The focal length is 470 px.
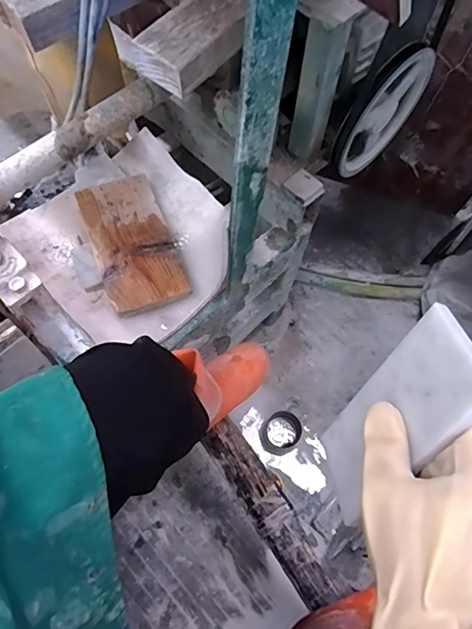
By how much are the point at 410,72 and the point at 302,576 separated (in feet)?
2.387

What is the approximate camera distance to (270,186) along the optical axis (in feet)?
2.450

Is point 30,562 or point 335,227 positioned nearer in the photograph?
point 30,562

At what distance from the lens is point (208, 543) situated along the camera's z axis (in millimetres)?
972

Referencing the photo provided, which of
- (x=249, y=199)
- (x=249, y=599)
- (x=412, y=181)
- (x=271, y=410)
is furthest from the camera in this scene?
(x=412, y=181)

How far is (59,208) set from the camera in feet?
2.600

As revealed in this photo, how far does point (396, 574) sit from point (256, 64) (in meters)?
0.374

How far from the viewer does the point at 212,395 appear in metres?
0.675

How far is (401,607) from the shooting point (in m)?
0.227

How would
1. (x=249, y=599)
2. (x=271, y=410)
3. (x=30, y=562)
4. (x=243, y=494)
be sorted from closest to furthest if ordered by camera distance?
(x=30, y=562) → (x=243, y=494) → (x=249, y=599) → (x=271, y=410)

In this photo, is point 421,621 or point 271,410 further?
point 271,410

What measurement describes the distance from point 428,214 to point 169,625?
1.148m

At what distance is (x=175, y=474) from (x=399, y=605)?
0.835 meters

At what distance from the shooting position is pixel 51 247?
761mm

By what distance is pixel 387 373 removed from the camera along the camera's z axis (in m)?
0.328

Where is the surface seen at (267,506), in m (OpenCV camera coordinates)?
(0.047, 0.285, 0.703)

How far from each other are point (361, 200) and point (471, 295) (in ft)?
1.285

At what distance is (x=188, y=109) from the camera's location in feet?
2.616

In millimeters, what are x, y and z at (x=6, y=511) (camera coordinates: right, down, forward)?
(-151, 130, 312)

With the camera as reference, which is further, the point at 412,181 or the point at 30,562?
the point at 412,181

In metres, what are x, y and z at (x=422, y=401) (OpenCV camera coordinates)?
(0.115, 0.053, 0.293)

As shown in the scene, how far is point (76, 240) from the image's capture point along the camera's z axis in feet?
2.524

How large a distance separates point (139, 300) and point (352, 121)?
0.393 m
